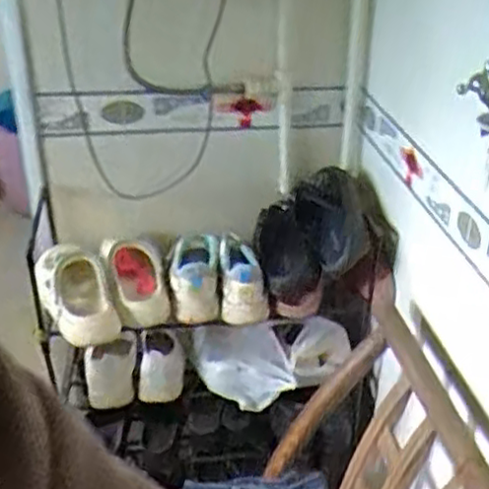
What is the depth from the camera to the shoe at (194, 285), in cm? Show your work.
Edges: (193, 234), (195, 324)
Real size parallel to the image plane ≈ 16.2 cm
Size in pixels = √((195 - 193)² + (324 - 234)²) = 90 px
Focal length ≈ 710 px
Distance = focal length × real size / size in pixels = 710 × 16.2 / 90 = 127.8 cm
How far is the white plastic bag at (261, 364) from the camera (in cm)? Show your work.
Edges: (192, 362), (351, 349)
Real size parallel to the image plane ≈ 29.8 cm
Size in pixels = √((351 - 192)² + (362 - 349)²) = 160 px
Distance = focal length × real size / size in pixels = 710 × 29.8 / 160 = 132.2 cm
